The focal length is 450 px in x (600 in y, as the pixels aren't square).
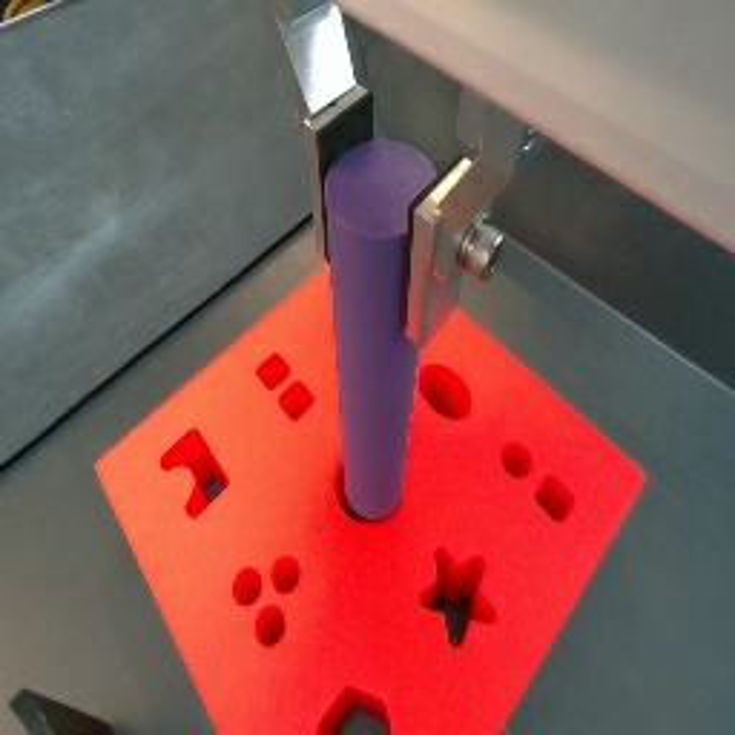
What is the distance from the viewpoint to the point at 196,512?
25.9 centimetres

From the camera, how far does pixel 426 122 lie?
43.2 cm

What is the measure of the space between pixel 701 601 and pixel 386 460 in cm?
21.0

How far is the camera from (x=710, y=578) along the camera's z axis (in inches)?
10.43

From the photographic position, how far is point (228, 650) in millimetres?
211

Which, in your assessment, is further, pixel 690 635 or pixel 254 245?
pixel 254 245

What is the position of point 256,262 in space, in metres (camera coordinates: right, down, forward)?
(-0.093, -0.071, 0.405)

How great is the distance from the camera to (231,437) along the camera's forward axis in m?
0.267

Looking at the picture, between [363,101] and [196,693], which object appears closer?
[363,101]

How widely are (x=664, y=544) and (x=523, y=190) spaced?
0.758 feet

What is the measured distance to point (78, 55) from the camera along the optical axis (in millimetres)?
351

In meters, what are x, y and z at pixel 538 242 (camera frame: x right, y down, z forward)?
(0.158, -0.082, 0.393)

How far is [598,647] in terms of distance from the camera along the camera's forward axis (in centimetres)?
25.0

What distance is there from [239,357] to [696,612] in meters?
0.298

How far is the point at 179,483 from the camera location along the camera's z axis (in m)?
0.254

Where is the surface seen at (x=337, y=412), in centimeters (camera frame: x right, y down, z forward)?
(-1.3, 2.0, 27.3)

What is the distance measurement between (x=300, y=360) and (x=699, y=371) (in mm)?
296

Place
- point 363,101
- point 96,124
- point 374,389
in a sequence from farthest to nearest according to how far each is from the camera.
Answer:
1. point 96,124
2. point 374,389
3. point 363,101

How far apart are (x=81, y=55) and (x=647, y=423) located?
477 mm

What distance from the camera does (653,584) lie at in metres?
0.265

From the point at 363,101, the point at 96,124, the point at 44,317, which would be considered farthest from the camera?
the point at 96,124

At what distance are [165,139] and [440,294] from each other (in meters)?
0.337

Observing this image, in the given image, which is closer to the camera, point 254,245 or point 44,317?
point 44,317
